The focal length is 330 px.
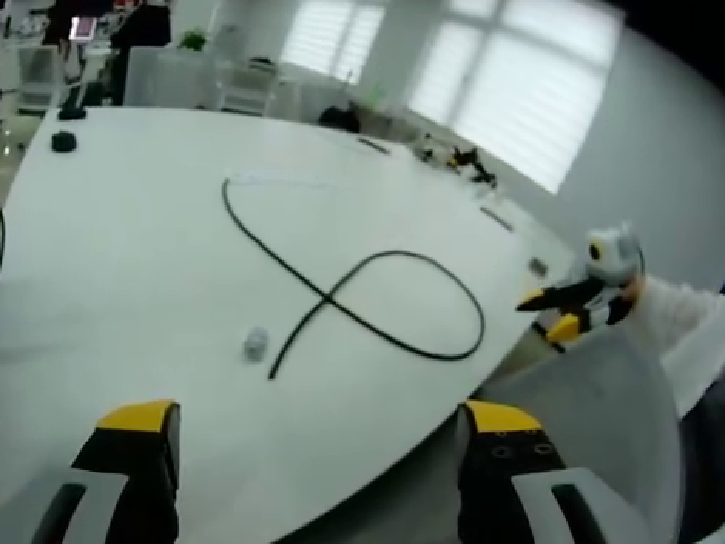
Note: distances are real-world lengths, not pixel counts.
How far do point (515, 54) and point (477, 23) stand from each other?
463mm

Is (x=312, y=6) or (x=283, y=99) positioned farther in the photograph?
(x=312, y=6)

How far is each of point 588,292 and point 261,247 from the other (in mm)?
494

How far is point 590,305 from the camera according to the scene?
362mm

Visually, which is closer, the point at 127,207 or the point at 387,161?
the point at 127,207

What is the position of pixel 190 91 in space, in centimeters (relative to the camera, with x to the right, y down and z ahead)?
(-72.5, -79.3, 112.0)

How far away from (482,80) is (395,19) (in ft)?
3.853

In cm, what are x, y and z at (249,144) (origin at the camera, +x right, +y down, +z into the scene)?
(-32.0, -37.2, 85.2)

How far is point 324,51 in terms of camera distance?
3.213 meters

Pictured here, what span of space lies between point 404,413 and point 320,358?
0.384 feet

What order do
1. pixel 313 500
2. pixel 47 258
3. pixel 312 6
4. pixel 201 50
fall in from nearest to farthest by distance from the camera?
pixel 313 500
pixel 47 258
pixel 201 50
pixel 312 6

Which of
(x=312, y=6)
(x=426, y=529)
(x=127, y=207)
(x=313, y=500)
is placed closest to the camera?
(x=426, y=529)

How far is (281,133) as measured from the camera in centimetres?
107.6

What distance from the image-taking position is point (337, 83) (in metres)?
3.228

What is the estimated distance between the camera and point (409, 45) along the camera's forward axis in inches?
101.12

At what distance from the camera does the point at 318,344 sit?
1.235 feet

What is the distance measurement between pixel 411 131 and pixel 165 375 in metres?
2.609

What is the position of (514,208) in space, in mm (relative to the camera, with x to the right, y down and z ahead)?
(924, -366, 1793)

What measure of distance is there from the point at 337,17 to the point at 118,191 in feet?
12.541

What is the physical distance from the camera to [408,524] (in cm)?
20.3

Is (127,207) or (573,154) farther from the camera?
(573,154)

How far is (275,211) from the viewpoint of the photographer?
587 mm

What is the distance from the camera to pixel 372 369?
381 millimetres
